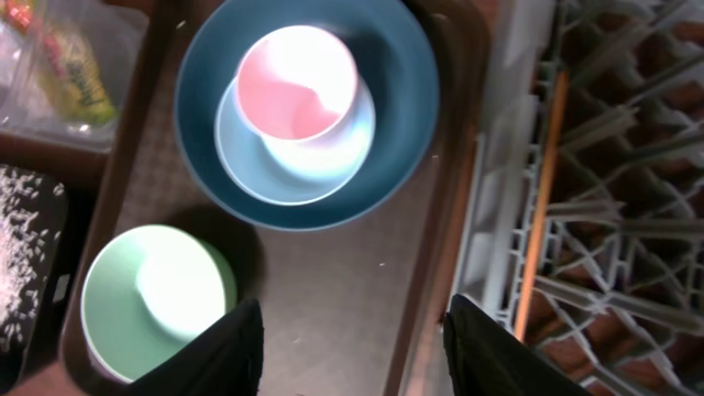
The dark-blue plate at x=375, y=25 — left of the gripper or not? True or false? false
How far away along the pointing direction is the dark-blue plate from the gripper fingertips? 24 centimeters
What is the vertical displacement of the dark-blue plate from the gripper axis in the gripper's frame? up 8 centimeters
